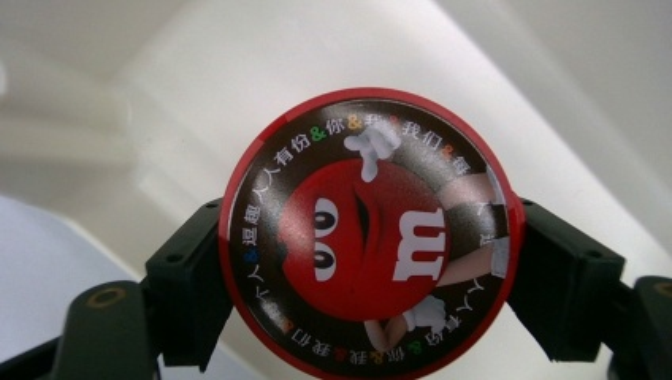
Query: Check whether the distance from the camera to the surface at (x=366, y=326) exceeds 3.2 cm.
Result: Yes
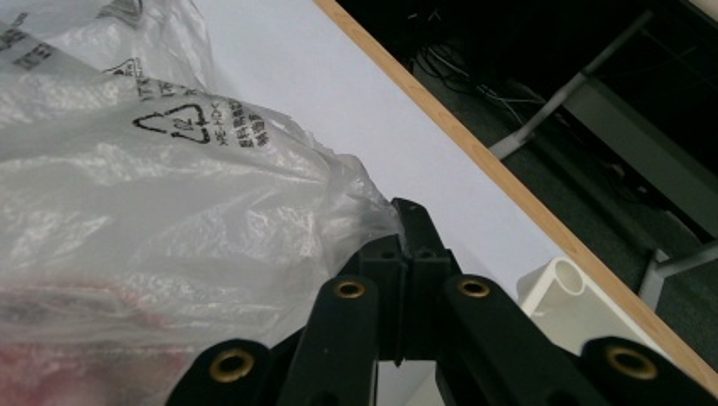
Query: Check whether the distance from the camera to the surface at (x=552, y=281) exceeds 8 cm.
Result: Yes
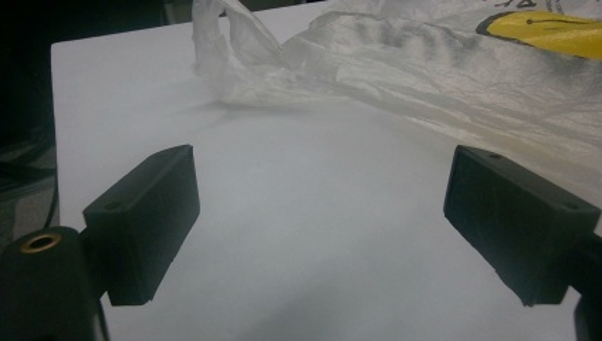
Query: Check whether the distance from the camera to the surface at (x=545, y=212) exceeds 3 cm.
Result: Yes
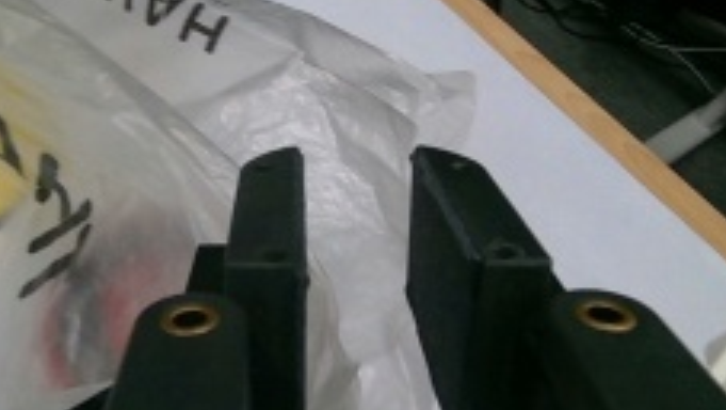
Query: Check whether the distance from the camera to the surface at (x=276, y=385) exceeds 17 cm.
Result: No
